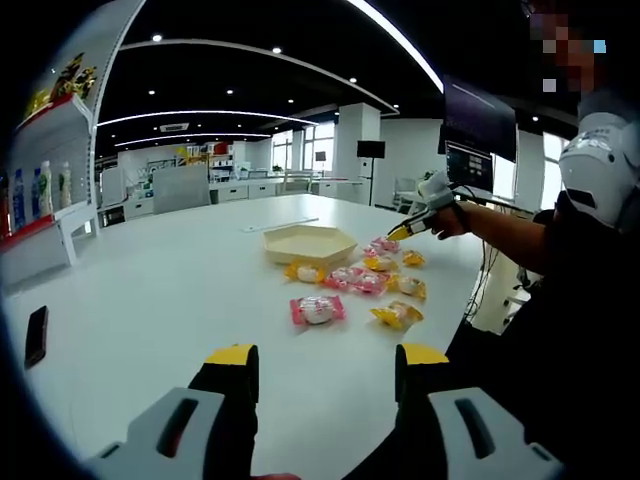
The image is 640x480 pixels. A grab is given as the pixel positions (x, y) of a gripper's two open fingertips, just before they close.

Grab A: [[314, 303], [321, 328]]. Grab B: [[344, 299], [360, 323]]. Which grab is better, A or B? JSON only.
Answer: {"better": "A", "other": "misses"}

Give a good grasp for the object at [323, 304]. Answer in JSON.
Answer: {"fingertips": [[283, 316], [349, 308]]}

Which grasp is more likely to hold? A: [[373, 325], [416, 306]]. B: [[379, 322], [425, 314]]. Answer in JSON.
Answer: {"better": "A", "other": "finger_hits_object"}

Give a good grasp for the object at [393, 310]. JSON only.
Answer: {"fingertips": [[382, 306], [413, 326]]}

